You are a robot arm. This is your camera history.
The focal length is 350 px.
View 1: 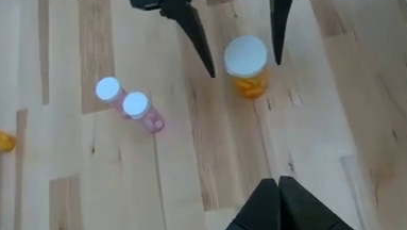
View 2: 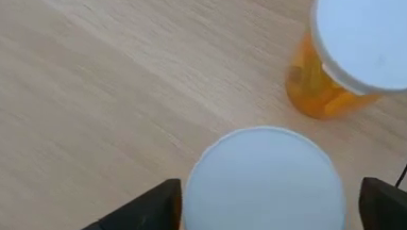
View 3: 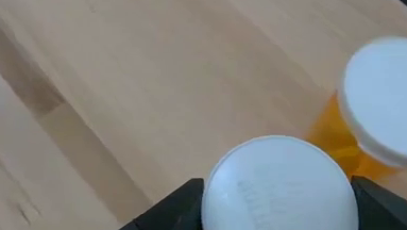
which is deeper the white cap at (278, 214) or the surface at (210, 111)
Between the white cap at (278, 214) and the surface at (210, 111), the one lying at greater depth is the surface at (210, 111).
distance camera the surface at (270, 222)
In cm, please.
The depth at the surface at (270, 222) is 9.2 cm.
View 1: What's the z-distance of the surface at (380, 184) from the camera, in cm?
The range from the camera to the surface at (380, 184) is 33.8 cm.
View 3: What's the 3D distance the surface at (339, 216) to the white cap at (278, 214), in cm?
A string stretched from the surface at (339, 216) to the white cap at (278, 214) would measure 1.7 cm.
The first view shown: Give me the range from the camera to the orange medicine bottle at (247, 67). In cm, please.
The picture puts the orange medicine bottle at (247, 67) at a depth of 34.6 cm.
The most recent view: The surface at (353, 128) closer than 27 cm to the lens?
Yes.
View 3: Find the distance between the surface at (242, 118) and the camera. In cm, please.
Looking through the camera, the surface at (242, 118) is about 17.7 cm away.
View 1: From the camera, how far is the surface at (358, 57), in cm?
The depth at the surface at (358, 57) is 39.5 cm.
